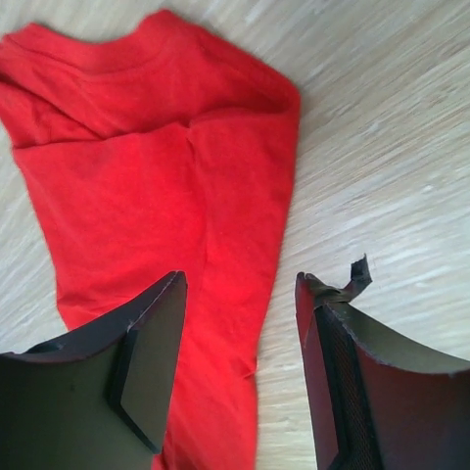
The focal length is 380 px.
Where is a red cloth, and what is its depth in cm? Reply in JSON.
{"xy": [154, 136], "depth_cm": 25.5}
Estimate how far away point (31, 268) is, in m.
0.450
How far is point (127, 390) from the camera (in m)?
0.079
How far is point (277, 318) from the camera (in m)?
0.284
